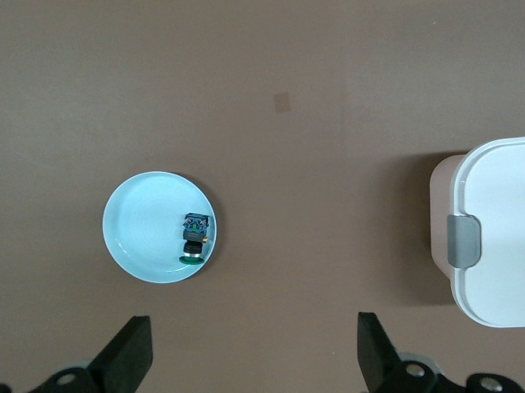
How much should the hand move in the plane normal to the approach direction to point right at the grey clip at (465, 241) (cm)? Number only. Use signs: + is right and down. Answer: (23.2, 2.3)
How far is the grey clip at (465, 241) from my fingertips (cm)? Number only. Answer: 34.1
